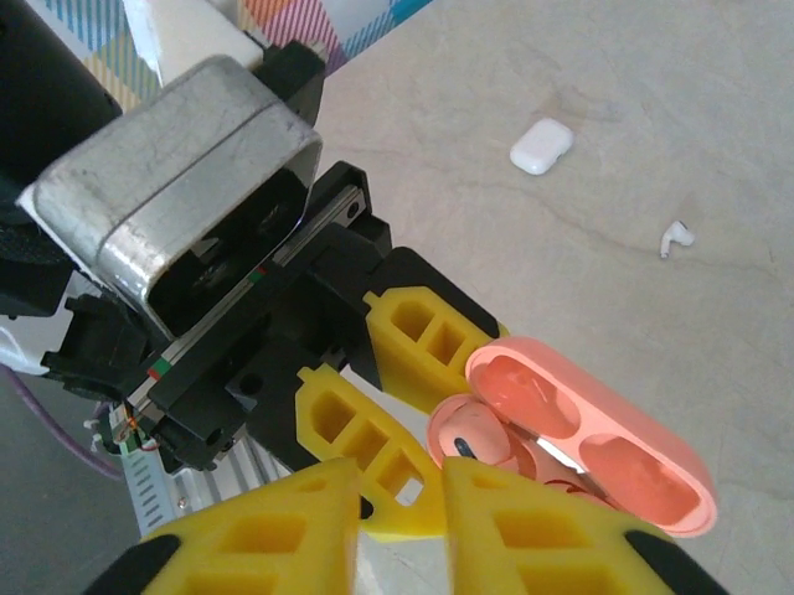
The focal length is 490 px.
(1) To put a marker next to the pink bud on the side nearest the loose white earbud at (673, 237), should it go on the right or left of the pink bud in the photo?
Solution: Right
(2) With y pointing up, when moving the mouse from the open lid to the loose white earbud at (673, 237), is the vertical offset positive or negative?
Solution: Positive
(3) Suppose someone stood far beyond both objects, looking straight back toward the camera. Which would be farther from them, the loose white earbud at (673, 237) or the pink bud?
Solution: The pink bud
(4) If the loose white earbud at (673, 237) were moved to the other side of the pink bud, which way would it travel in the picture, left or right?
Solution: Left
(5) If a tag for the gripper must sit beside it facing the open lid, should it go on the gripper's right or left side?
Solution: Right
(6) In a camera coordinate system whose z axis points into the scene, would the pink bud sit at a higher z than the loose white earbud at (673, 237)?
Solution: No
